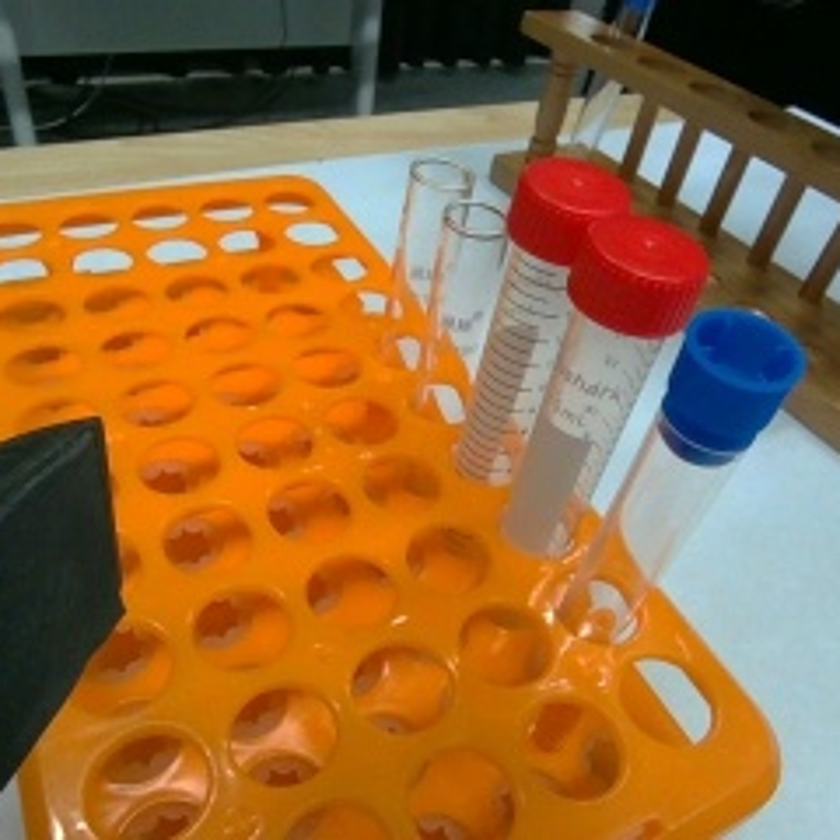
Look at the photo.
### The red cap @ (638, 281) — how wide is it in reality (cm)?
~1.9 centimeters

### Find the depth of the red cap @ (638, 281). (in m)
~0.115 meters

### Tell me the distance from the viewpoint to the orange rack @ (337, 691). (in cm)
~13.5 centimeters

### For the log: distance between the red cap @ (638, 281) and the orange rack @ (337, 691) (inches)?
~3.4 inches

